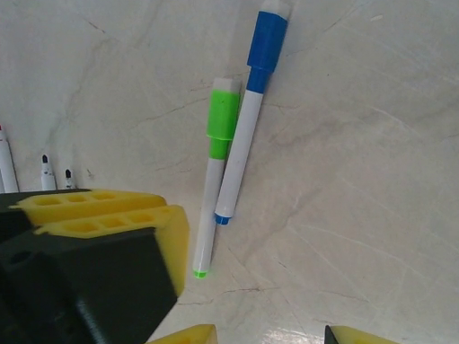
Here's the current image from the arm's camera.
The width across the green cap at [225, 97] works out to 0.6 inches.
